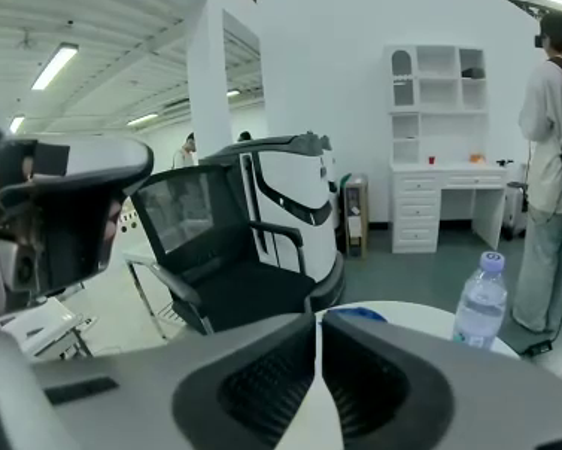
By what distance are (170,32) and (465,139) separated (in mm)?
3396

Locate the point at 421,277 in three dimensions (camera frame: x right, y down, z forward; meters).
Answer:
(1.007, 0.411, 1.432)

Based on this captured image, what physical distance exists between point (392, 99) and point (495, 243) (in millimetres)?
1631

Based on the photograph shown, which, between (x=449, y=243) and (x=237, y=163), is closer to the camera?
(x=237, y=163)

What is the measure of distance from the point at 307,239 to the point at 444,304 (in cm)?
96.7

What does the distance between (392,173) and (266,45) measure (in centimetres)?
198.2

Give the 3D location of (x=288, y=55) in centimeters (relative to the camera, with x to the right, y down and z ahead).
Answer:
(2.3, -180.2, 202.2)

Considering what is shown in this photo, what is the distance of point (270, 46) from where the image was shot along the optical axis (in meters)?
2.058

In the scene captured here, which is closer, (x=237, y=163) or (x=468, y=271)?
(x=237, y=163)

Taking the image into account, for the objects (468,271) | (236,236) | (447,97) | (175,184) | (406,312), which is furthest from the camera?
(447,97)

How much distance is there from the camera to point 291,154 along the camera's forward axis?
3.508 feet

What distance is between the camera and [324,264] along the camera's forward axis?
127.9cm

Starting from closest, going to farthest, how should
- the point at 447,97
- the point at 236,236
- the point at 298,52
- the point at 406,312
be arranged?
the point at 406,312 → the point at 236,236 → the point at 447,97 → the point at 298,52

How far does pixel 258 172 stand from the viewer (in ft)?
3.679

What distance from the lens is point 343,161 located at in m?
2.221

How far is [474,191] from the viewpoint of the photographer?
1.793 m

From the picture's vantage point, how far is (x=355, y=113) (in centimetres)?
199.5

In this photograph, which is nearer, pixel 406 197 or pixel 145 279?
pixel 406 197

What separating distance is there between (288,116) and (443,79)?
160.3 cm

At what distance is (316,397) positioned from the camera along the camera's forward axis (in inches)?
11.84

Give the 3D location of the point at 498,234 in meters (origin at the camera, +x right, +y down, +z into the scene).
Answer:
(1.873, 0.133, 1.413)

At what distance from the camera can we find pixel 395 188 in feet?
5.301

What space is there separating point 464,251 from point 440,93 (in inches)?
58.61
